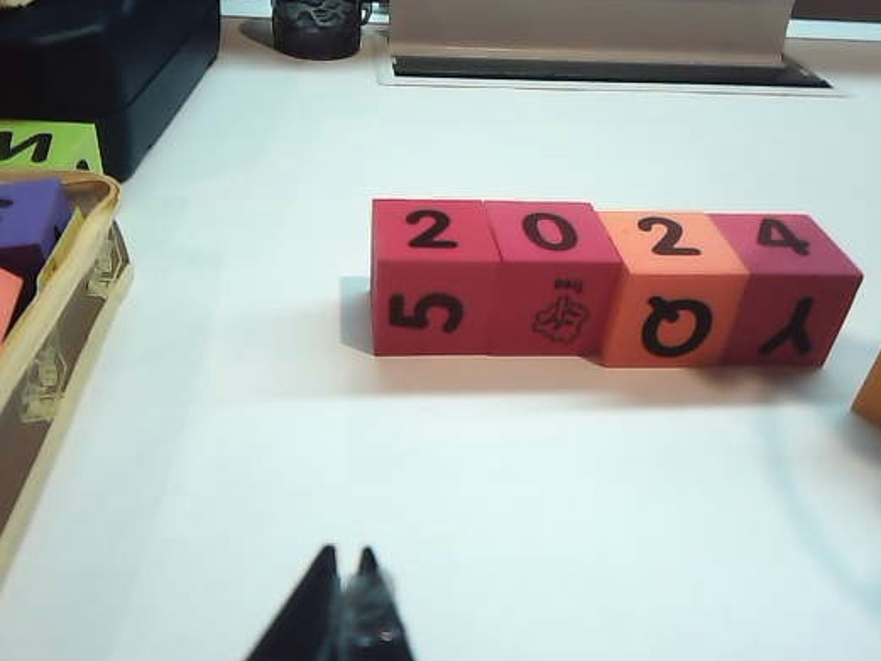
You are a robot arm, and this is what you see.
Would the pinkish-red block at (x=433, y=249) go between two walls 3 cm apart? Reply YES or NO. NO
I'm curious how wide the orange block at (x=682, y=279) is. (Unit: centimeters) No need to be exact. Roughly 5 cm.
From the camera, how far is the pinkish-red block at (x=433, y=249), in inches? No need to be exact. 12 in, roughly.
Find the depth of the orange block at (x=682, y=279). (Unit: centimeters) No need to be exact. Around 31 cm.
